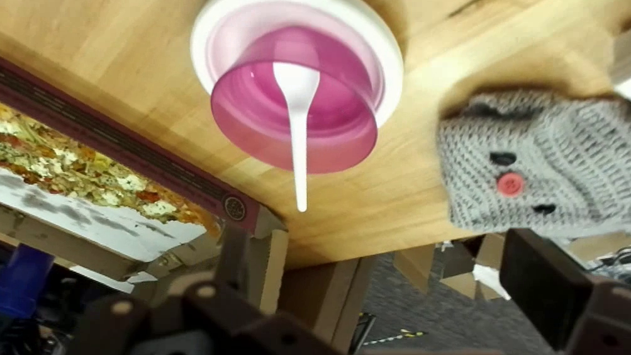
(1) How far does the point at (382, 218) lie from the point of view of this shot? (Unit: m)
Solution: Around 0.542 m.
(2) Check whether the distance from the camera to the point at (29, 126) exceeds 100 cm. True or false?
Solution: False.
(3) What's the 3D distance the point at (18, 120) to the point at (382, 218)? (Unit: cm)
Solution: Around 41.3 cm.
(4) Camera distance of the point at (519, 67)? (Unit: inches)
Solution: Around 12.7 in.
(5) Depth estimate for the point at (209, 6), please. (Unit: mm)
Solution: Around 300 mm.
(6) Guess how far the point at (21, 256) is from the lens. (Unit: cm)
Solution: Around 80.6 cm.
